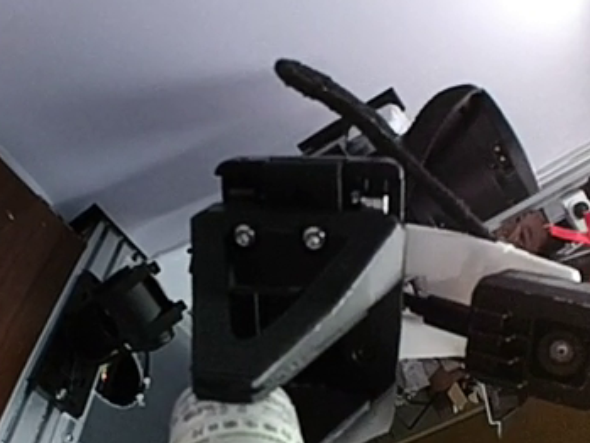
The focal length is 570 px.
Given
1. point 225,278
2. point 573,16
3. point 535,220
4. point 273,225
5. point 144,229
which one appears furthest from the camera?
point 144,229

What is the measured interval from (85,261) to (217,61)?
0.997 feet

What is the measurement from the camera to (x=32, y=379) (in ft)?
1.715

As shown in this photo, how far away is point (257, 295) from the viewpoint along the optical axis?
174 mm

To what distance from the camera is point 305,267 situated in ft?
0.551

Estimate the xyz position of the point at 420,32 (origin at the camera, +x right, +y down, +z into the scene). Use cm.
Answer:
(15.2, -22.6, 65.1)

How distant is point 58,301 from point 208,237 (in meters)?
0.526

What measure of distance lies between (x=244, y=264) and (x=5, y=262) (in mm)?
510

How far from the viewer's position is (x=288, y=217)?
0.175m

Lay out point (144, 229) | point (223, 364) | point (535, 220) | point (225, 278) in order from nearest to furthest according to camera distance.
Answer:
point (223, 364)
point (225, 278)
point (535, 220)
point (144, 229)

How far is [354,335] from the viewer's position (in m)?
0.183

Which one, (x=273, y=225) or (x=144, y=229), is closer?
(x=273, y=225)

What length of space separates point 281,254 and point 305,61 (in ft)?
1.767

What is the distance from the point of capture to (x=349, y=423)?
154 mm

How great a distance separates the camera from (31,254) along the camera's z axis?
24.41 inches

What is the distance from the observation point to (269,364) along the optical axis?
0.118 meters

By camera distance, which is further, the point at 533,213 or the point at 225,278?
the point at 533,213

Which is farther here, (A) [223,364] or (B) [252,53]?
(B) [252,53]

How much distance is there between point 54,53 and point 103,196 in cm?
21.1

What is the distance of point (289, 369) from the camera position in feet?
0.404

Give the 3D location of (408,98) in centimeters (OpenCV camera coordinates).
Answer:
(14.2, -15.2, 69.0)

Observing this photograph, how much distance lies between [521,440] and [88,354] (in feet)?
8.739

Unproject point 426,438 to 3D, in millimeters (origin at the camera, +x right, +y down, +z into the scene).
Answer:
(769, 1212, 3015)
